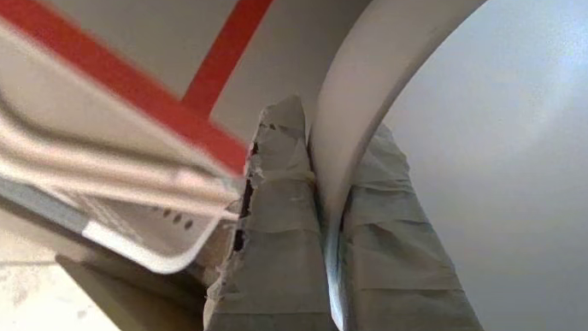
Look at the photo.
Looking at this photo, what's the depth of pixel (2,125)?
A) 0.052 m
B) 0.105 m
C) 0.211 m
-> C) 0.211 m
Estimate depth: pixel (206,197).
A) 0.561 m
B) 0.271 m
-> B) 0.271 m
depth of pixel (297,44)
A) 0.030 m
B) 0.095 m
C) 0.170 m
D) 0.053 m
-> C) 0.170 m
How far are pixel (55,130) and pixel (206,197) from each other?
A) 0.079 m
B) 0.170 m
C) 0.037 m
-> A) 0.079 m
